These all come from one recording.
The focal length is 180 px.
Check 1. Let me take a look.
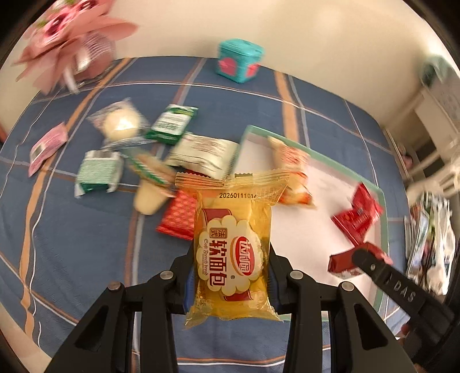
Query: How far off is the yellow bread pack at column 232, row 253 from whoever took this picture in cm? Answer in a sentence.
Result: The yellow bread pack at column 232, row 253 appears at a camera distance of 8.0 cm.
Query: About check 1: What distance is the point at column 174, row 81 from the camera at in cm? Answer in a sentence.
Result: Seen from the camera, the point at column 174, row 81 lies at a depth of 28.9 cm.
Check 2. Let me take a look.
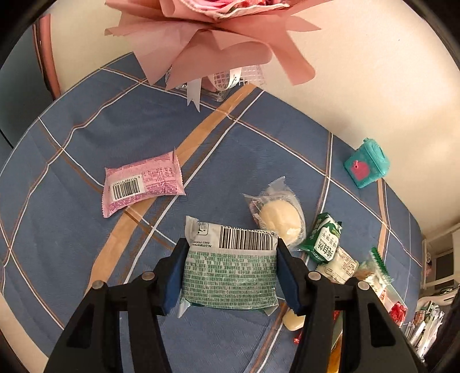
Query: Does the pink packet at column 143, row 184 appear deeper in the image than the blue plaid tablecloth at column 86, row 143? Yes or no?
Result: No.
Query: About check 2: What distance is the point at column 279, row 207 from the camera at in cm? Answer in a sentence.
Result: The depth at the point at column 279, row 207 is 19.2 cm.
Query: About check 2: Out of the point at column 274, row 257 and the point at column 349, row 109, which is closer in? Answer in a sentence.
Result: In the comparison between the point at column 274, row 257 and the point at column 349, row 109, the closer to the camera is the point at column 274, row 257.
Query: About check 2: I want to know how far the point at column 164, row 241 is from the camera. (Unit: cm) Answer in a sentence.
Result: Seen from the camera, the point at column 164, row 241 lies at a depth of 18.6 cm.
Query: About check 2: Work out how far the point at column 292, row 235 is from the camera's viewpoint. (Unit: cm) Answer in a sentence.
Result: The photo places the point at column 292, row 235 at a depth of 18.8 cm.
